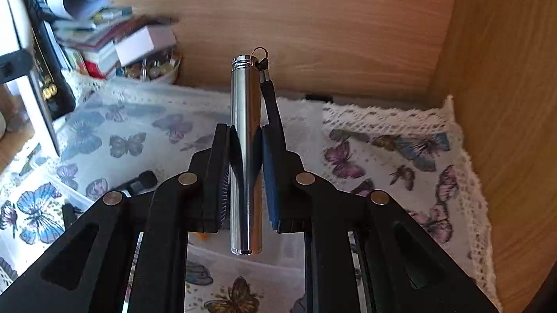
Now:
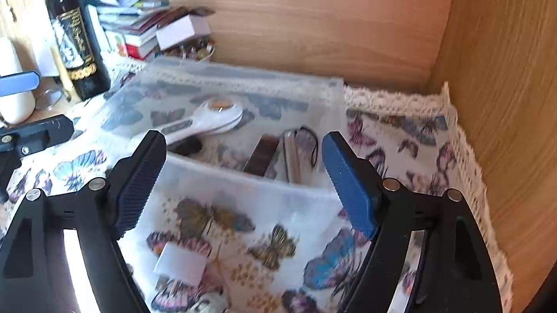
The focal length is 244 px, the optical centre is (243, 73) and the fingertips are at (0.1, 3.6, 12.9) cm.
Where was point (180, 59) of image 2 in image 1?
[136, 79]
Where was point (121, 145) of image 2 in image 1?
[77, 176]
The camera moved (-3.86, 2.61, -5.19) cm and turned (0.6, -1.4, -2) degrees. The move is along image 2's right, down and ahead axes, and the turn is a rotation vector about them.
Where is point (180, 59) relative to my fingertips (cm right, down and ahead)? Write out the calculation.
Match in image 1: (136, 79)
Lens distortion: too large to triangulate
Depth by eye ≈ 33.6 cm
Right of the camera ≈ -9.0 cm
Down from the camera ≈ -2.0 cm
From the fingertips = (right, down, depth) − fingertips = (-9.0, -2.0, 33.6) − (0.1, 3.6, 12.9) = (-9.1, -5.6, 20.7) cm
Between the fingers? no
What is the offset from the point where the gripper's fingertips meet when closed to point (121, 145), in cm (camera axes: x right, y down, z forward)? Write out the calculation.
Match in image 1: (77, 176)
Lens distortion: too large to triangulate
Depth by eye ≈ 28.1 cm
Right of the camera ≈ -16.1 cm
Down from the camera ≈ 9.4 cm
From the fingertips = (right, down, depth) − fingertips = (-16.1, 9.4, 28.1) − (0.1, 3.6, 12.9) = (-16.2, 5.8, 15.2) cm
Between the fingers? no
